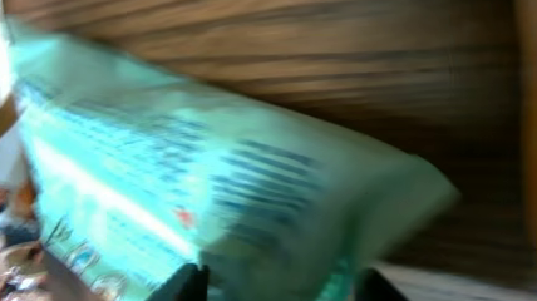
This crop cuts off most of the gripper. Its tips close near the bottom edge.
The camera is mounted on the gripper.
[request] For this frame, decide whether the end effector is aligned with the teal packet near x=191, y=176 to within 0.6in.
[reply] No
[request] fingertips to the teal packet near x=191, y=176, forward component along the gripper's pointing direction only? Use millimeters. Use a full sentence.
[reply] To be level with the teal packet near x=191, y=176, the gripper must still advance 24mm.
